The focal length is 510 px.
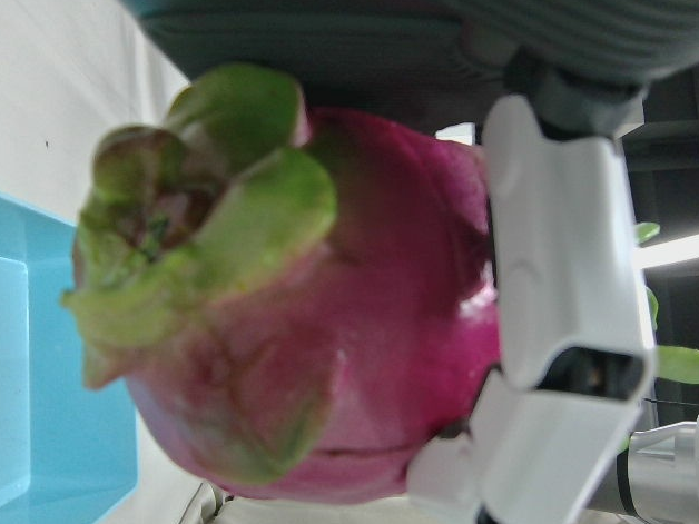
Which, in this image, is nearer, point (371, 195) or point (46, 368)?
point (371, 195)

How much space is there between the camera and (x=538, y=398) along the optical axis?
7.5 centimetres

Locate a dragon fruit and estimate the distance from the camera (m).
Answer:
(294, 295), 0.086 m

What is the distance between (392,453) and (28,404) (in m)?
0.503

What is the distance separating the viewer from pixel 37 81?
56.6cm

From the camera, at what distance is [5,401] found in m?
0.453

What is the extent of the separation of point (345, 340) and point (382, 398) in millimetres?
13

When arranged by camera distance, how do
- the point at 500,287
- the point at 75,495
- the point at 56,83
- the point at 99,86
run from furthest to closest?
1. the point at 99,86
2. the point at 56,83
3. the point at 75,495
4. the point at 500,287

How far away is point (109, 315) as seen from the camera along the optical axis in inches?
3.35

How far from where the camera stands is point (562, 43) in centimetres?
6.6

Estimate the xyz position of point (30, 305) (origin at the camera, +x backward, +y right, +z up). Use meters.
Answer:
(-0.494, -0.307, -0.042)

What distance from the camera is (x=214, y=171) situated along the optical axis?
0.086 metres

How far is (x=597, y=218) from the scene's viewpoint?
7.4 cm

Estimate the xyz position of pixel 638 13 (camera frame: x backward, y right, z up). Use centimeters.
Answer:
(-6.1, 3.4, 2.9)

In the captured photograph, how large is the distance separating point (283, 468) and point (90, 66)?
2.561 feet

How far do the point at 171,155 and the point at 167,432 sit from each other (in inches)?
1.94

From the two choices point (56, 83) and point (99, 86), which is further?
point (99, 86)

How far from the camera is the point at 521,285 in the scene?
7.7 centimetres
